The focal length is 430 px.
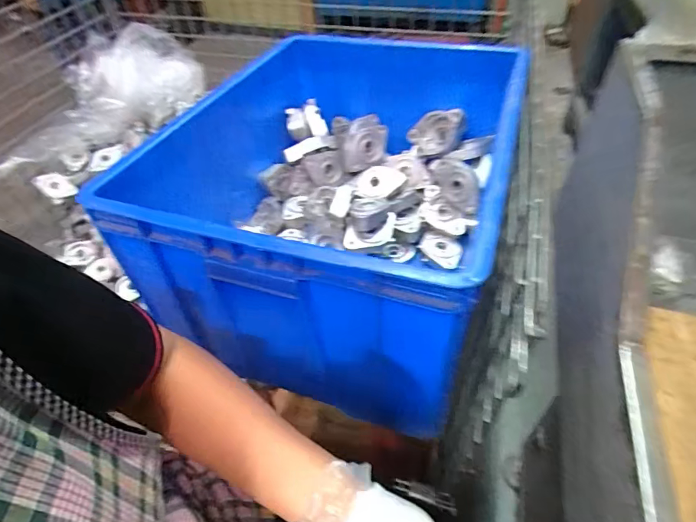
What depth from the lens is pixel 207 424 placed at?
1.147 ft

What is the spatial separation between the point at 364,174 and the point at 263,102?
0.696ft

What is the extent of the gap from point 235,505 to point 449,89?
717mm

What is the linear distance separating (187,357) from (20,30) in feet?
4.07

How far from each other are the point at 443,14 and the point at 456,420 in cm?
107.1

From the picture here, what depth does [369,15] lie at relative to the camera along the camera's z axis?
113.6 cm

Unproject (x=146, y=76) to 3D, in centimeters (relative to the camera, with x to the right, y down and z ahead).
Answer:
(-56.0, -51.2, 120.3)

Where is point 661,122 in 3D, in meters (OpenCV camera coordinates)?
(0.255, -0.112, 0.352)

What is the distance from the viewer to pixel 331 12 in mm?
1148

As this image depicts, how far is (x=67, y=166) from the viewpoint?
1.14 m

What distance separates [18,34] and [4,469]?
1.36 metres

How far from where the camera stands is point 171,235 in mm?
430

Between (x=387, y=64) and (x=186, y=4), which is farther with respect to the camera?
(x=186, y=4)

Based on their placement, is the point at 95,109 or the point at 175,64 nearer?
the point at 95,109

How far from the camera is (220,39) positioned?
1255 millimetres

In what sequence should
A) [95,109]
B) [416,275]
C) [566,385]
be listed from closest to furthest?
[416,275]
[566,385]
[95,109]

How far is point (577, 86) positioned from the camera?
2265 mm

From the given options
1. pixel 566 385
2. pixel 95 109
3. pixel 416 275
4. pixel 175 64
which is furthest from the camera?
pixel 175 64

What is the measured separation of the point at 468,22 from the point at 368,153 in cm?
67.2

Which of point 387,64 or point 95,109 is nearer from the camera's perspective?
point 387,64

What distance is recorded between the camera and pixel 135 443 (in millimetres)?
273

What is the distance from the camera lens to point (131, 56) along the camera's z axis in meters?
1.21

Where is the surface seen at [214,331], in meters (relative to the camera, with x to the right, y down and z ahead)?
(-0.166, 0.088, 0.537)
